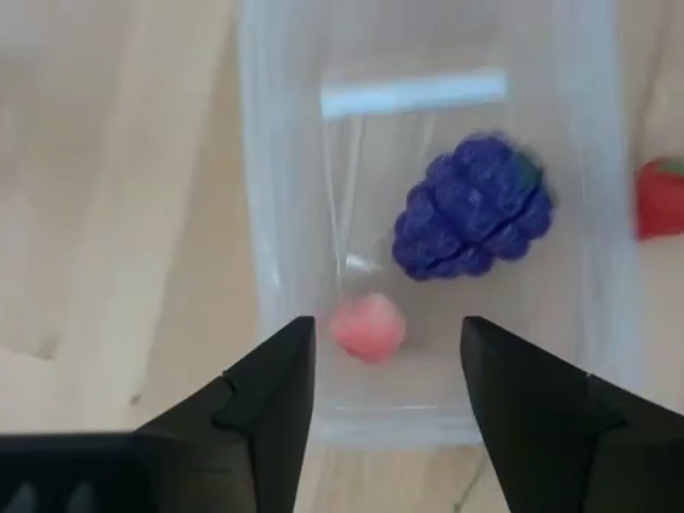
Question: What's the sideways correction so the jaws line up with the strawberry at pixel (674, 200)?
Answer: With respect to the gripper tips, the lateral displacement of the strawberry at pixel (674, 200) is 11.0 centimeters right.

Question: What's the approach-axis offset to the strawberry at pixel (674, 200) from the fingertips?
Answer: Along the gripper's pointing direction, the strawberry at pixel (674, 200) lies ahead of the fingertips by 7.0 centimeters.

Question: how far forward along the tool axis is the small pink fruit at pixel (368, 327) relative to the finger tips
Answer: In the pointing direction, the distance still to close between the jaws and the small pink fruit at pixel (368, 327) is 6.4 centimeters.

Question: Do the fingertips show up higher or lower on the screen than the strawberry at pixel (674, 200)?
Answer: The fingertips are lower in the photo.

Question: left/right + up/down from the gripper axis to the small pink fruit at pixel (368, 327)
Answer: In gripper coordinates, pointing the fingers straight at the small pink fruit at pixel (368, 327) calls for a shift of 0.3 centimeters left and 3.0 centimeters down.

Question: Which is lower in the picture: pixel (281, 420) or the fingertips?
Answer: In the picture, pixel (281, 420) appears lower than the fingertips.

